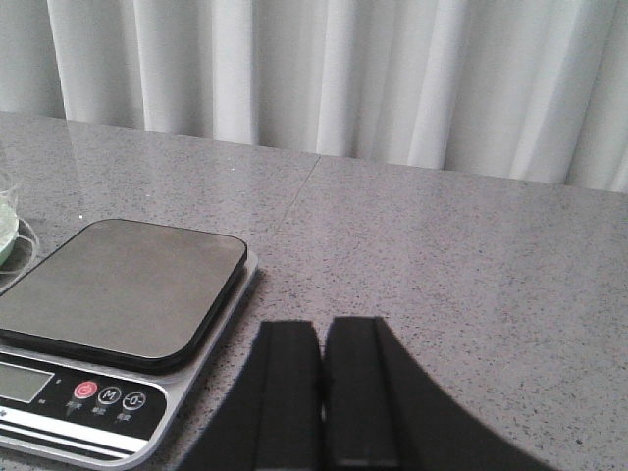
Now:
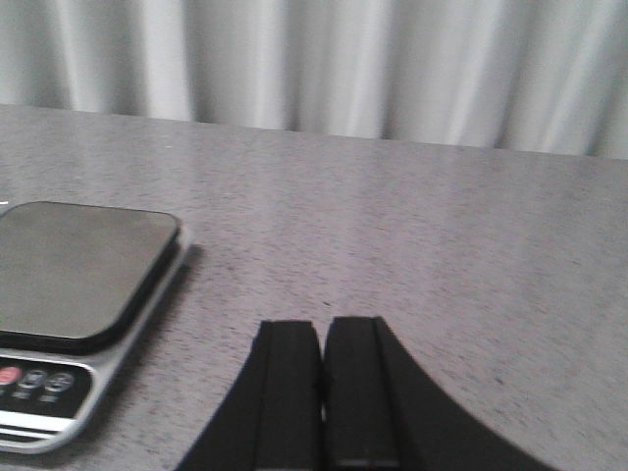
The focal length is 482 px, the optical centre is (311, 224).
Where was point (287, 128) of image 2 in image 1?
[347, 155]
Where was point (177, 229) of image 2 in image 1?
[245, 252]
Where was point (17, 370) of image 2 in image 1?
[94, 385]
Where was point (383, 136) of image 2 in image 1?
[444, 167]
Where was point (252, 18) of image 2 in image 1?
[320, 47]
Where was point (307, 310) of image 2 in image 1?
hidden
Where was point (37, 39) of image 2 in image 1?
[115, 62]
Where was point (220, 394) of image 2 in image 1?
hidden
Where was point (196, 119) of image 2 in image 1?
[259, 143]
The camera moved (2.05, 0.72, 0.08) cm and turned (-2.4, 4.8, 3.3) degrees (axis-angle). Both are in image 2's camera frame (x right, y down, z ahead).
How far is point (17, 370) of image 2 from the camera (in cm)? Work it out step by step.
In image 1: (94, 385)
Lens distortion: small
With the camera's turn undone = (94, 385) rotated by (2.4, -4.8, -3.3) degrees = (56, 383)
Shift in x = 56 - 17 = 39 px
Pixels from centre = 56 - 311 = -255 px
Depth = (focal length × move right - pixels from centre × move ahead) / shift = (482 × 2.05 - (-255) × 0.08) / 39 = (988.1 - (-20.4)) / 39 = 1008.5 / 39 = 25.9 cm
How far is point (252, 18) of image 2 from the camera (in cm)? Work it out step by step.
In image 1: (320, 47)
Lens distortion: small
With the camera's turn undone = (320, 47) rotated by (2.4, -4.8, -3.3) degrees = (268, 24)
Shift in x = 268 - 252 = 16 px
Pixels from centre = 268 - 311 = -43 px
Depth = (focal length × move right - pixels from centre × move ahead) / shift = (482 × 2.05 - (-43) × 0.08) / 16 = (988.1 - (-3.44)) / 16 = 991.54 / 16 = 62.0 cm
